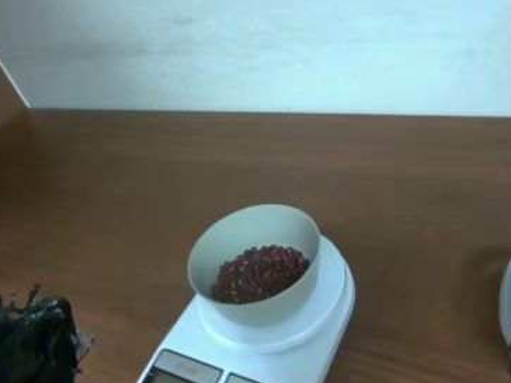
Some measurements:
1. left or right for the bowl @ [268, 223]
left
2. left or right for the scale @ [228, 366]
left
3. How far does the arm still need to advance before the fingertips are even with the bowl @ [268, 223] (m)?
0.314 m
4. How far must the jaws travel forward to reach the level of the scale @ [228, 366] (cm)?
20.4 cm
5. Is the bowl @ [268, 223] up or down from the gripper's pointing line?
down
